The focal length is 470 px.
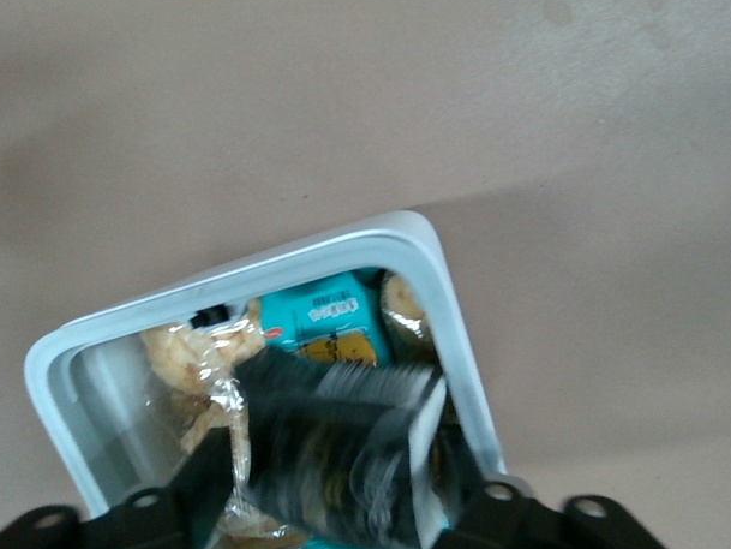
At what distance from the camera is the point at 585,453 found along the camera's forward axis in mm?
262

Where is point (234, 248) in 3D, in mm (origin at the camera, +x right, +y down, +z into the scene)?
(-75, -15, 265)

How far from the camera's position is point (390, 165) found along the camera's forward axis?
24.2cm

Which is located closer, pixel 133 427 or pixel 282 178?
pixel 133 427

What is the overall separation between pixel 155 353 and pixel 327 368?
0.218 ft

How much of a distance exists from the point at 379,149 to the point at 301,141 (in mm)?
42

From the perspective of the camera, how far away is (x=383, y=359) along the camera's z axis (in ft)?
0.529

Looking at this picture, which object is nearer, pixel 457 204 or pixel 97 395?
pixel 97 395

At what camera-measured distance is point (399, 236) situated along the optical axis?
0.127 meters

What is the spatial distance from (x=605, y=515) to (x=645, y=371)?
17.9cm

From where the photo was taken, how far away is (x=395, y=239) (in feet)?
0.416

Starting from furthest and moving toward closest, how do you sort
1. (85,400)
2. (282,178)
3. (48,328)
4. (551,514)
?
(48,328)
(282,178)
(85,400)
(551,514)

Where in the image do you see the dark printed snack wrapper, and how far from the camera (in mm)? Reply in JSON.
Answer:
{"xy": [336, 447], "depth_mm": 136}

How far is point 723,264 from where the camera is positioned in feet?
0.751

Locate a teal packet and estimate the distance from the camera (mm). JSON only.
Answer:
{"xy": [323, 321], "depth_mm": 161}

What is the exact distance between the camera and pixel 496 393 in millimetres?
262

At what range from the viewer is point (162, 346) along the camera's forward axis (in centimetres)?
16.7

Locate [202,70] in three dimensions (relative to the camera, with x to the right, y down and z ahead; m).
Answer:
(-0.087, -0.109, 0.246)
